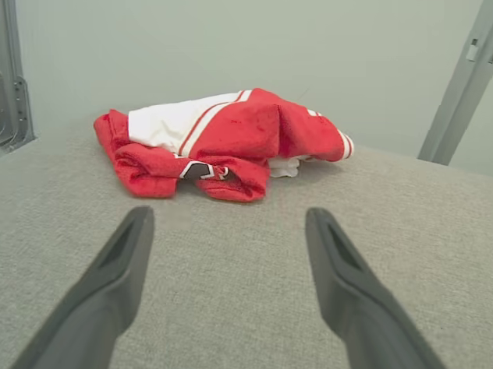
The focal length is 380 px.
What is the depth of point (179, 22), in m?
0.727
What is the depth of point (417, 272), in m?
0.278
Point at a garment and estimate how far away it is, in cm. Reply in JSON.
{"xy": [220, 141], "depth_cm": 32.0}
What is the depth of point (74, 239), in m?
0.269
